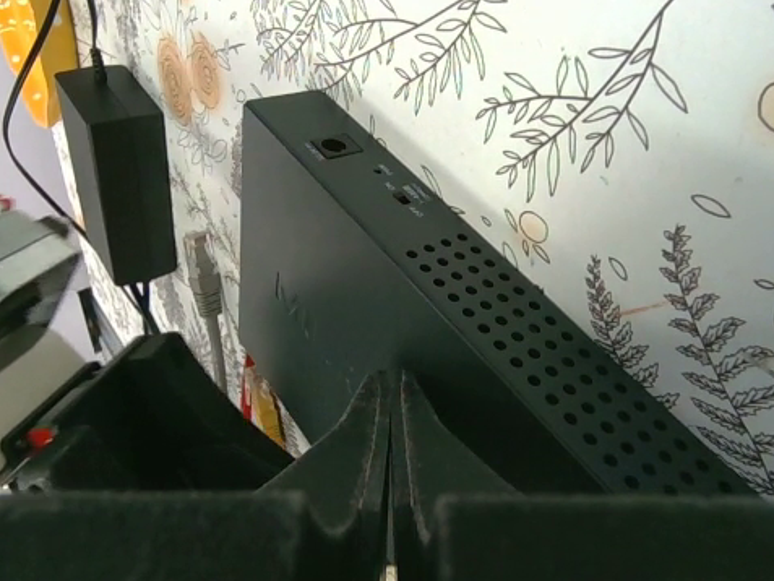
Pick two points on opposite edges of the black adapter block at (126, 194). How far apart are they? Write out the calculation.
Physical size: about 11.0 cm
Edges: (106, 82), (143, 281)
Apparent size = sqrt((143 - 106)^2 + (281 - 82)^2) = 202 px
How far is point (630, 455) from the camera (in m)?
0.113
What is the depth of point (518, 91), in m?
0.129
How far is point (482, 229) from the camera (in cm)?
15.0
